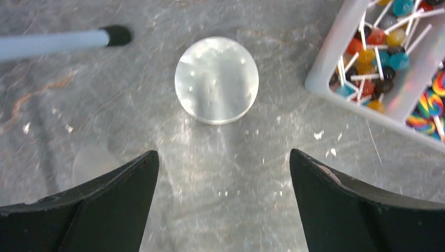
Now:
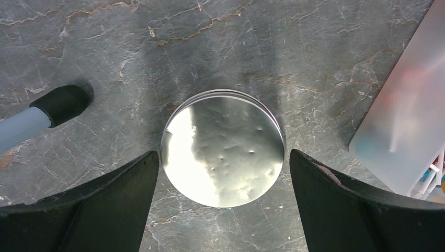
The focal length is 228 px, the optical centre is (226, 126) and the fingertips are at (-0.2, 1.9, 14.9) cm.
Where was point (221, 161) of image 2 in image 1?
[215, 84]
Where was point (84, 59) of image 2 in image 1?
[132, 11]
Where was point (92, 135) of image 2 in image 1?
[127, 64]
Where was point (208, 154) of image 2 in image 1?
[206, 78]
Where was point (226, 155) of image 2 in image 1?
[219, 80]
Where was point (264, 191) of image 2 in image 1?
[244, 111]
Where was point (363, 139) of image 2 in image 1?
[314, 78]
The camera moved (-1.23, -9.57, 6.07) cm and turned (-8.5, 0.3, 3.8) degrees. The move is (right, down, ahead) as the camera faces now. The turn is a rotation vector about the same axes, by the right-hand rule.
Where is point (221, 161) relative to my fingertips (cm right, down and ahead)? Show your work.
Same point in image 1: (215, 84)
Lens distortion: small
Corrected for the turn = (215, 84) rotated by (8.5, -0.3, -3.8) degrees = (209, 49)
Disparity in y = 49 - 161 = -112 px
Pixels from centre = 49 - 126 = -77 px
Depth = (focal length · move down - pixels from centre · move ahead) / disparity = (228 · (-9.57) - (-77) · 6.07) / (-112) = (-2181.96 - (-467.39)) / (-112) = -1714.57 / (-112) = 15.3 cm
Right of the camera = (x - centre x) · depth / focal length = (221 - 226) · 15.3 / 228 = -0.3 cm
Down from the camera = (y - centre y) · depth / focal length = (161 - 126) · 15.3 / 228 = 2.3 cm
From the fingertips = (right, down, depth) - fingertips = (-0.3, 2.3, 15.3) - (-0.2, 1.9, 14.9) = (-0.1, 0.4, 0.4) cm
Would closing now pinch that exact spot? yes
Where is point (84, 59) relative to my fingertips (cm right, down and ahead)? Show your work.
Same point in image 1: (132, 11)
Lens distortion: small
Corrected for the turn = (132, 11) rotated by (8.5, -0.3, -3.8) degrees = (113, -28)
Disparity in y = -28 - 59 = -87 px
Pixels from centre = -28 - 126 = -154 px
Depth = (focal length · move down - pixels from centre · move ahead) / disparity = (228 · (-9.57) - (-154) · 6.07) / (-87) = (-2181.96 - (-934.78)) / (-87) = -1247.18 / (-87) = 14.3 cm
Right of the camera = (x - centre x) · depth / focal length = (84 - 226) · 14.3 / 228 = -8.9 cm
Down from the camera = (y - centre y) · depth / focal length = (59 - 126) · 14.3 / 228 = -4.2 cm
From the fingertips = (right, down, depth) - fingertips = (-8.9, -4.2, 14.3) - (-0.2, 1.9, 14.9) = (-8.7, -6.1, -0.6) cm
Would closing now pinch that exact spot? no
